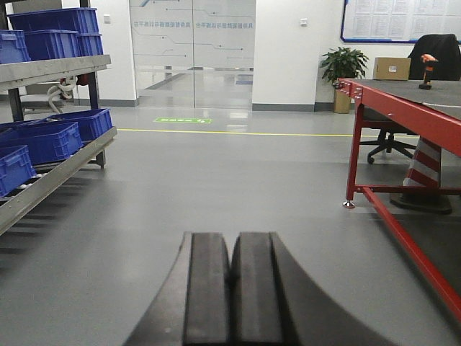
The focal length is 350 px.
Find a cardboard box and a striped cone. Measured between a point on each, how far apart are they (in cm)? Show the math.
Cardboard box: at (394, 68), depth ~ 252.5 cm
Striped cone: at (423, 173), depth ~ 226.8 cm
Offset in the image plane ~ 73.1 cm
Depth offset = 252.5 - 226.8 = 25.7 cm
Total distance = sqrt(offset in the image plane**2 + depth offset**2) = sqrt(73.1**2 + 25.7**2) = 77.5 cm
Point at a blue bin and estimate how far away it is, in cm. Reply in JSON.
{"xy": [16, 169], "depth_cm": 169.5}
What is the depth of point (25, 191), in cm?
158.6
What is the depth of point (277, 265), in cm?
9.4
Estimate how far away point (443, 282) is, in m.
1.475
